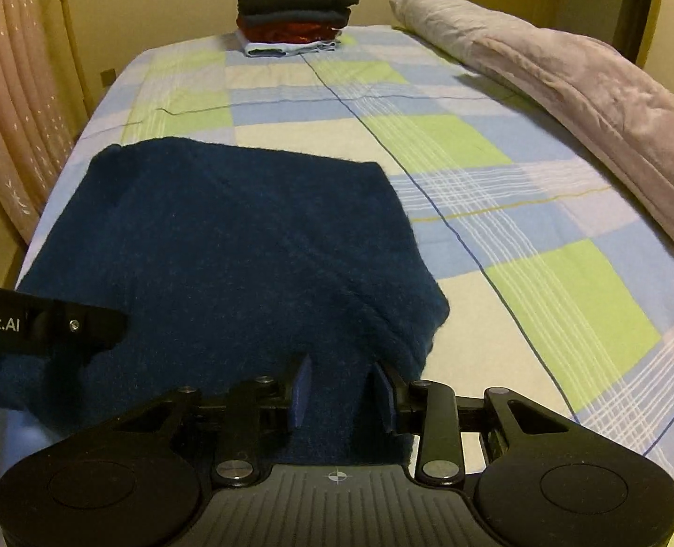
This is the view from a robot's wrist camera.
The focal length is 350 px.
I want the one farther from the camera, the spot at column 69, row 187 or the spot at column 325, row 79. The spot at column 325, row 79.
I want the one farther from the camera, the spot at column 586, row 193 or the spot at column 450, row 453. The spot at column 586, row 193.
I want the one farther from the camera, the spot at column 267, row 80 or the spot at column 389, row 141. The spot at column 267, row 80.
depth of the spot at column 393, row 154 0.389 m.
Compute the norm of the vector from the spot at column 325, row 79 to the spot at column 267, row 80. 0.101 m.
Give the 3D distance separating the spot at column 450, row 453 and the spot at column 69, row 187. 0.456 m.
